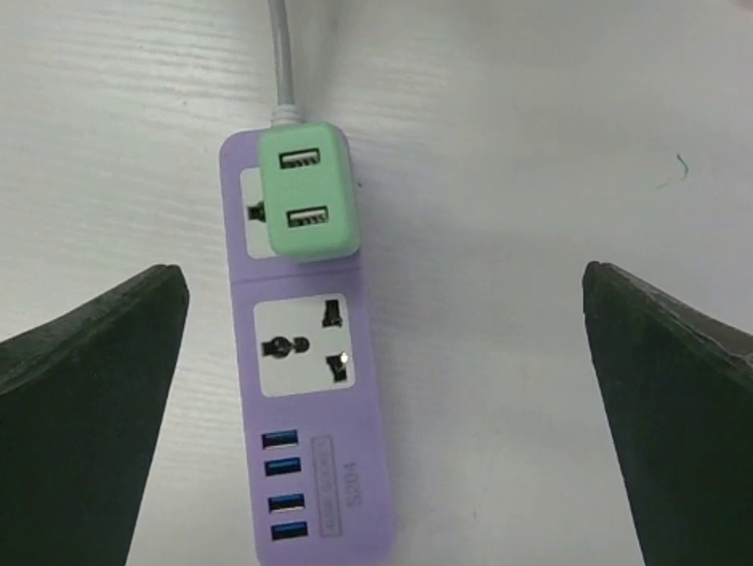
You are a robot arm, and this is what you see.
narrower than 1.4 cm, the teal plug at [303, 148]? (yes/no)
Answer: no
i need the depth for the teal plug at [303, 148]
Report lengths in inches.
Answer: 8.3 in
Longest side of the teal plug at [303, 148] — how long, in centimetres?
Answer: 4.1 cm
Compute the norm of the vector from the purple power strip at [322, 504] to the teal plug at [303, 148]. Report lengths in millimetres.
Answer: 125 mm
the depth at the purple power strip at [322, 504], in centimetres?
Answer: 24.1 cm
